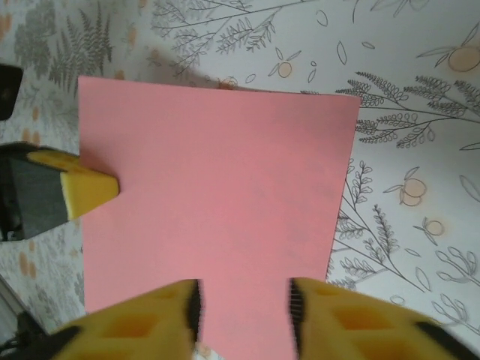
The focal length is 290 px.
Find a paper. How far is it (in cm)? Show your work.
Location: (230, 175)
Opposite edges: (201, 332), (219, 90)
Apparent span = sqrt((219 - 201)^2 + (332 - 90)^2) = 243 px
Physical span: about 18.7 cm
Distance from the camera = focal length * physical span / apparent span = 290 * 18.7 / 243 = 22.3 cm
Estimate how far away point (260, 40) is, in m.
0.19
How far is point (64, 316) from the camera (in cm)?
39.3
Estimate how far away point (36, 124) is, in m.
0.42
